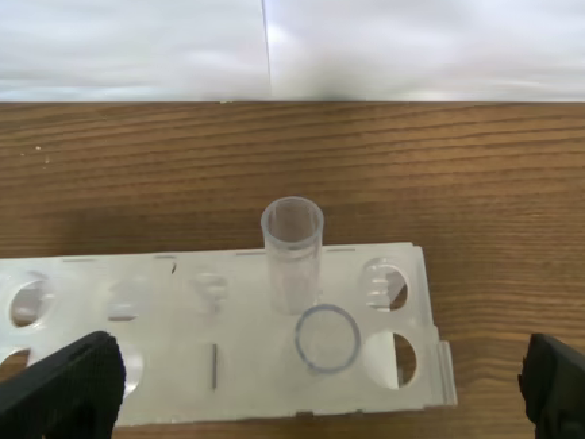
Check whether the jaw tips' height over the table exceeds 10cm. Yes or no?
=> Yes.
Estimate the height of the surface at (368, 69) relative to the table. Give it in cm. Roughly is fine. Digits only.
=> 3
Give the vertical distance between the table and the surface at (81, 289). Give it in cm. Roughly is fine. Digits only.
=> 9
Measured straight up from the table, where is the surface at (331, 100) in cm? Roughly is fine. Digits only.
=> 0
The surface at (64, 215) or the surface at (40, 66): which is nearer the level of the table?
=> surface at (64, 215)
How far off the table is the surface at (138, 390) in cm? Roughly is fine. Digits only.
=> 9
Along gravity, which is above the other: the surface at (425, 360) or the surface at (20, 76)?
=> surface at (425, 360)
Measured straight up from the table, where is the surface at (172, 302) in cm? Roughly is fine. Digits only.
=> 9
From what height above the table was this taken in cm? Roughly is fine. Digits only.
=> 24
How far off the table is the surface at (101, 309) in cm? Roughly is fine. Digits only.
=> 9
